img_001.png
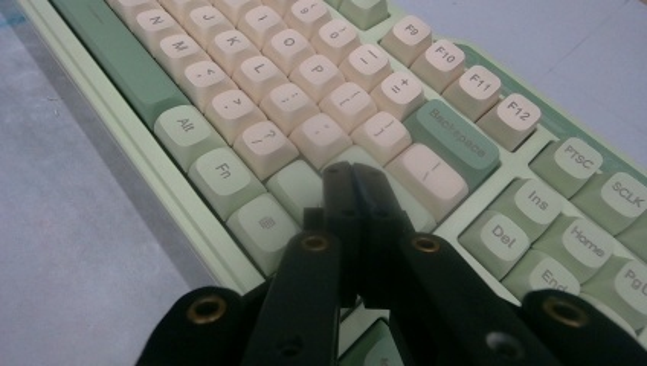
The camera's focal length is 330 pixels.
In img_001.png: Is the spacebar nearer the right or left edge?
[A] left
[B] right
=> [A]
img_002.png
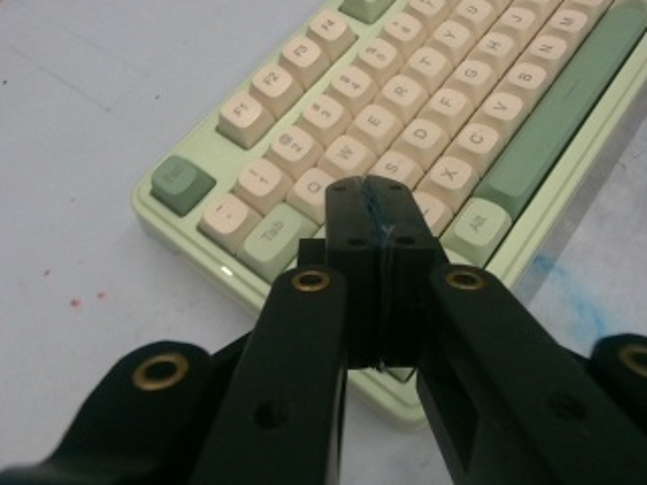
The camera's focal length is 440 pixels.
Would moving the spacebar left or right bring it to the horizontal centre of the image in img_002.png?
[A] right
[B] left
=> [B]
